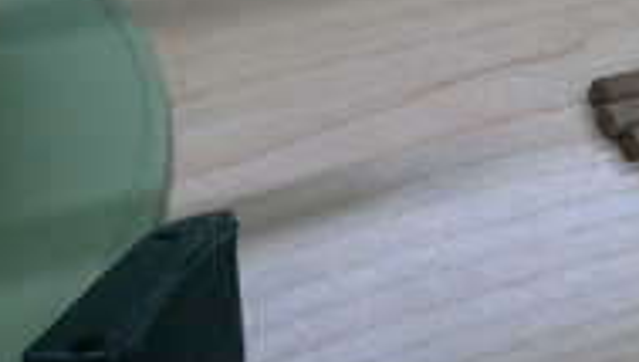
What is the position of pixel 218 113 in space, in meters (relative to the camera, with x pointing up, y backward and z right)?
(0.014, -0.161, -0.021)

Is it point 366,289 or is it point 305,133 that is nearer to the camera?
point 366,289

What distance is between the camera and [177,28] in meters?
0.174

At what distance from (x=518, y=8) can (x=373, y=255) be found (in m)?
0.082

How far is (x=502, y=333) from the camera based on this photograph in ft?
0.435

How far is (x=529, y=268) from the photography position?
0.141 m

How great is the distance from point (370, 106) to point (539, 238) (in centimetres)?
4.7

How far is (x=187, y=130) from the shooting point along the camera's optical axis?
0.518ft

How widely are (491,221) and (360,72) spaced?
0.155 ft

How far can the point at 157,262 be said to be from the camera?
0.082 metres

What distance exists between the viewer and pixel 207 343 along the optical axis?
0.275 feet

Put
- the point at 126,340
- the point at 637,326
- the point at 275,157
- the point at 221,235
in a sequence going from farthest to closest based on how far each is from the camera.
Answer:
the point at 275,157 > the point at 637,326 > the point at 221,235 > the point at 126,340

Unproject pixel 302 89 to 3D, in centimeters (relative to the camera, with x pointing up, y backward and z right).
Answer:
(2.0, -16.5, -0.3)

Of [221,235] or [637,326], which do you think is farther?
[637,326]

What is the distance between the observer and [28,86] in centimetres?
15.8

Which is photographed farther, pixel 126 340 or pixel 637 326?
pixel 637 326

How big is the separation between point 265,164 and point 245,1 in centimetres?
4.8

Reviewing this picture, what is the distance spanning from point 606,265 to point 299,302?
6.2 centimetres

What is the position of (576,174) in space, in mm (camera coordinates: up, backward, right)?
(1, -154, 56)

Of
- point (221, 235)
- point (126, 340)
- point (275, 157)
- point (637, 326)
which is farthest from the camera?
point (275, 157)

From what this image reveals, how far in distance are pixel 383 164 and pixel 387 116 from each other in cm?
1.3

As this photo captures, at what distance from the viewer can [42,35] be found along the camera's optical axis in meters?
0.166

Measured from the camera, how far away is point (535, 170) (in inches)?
6.07
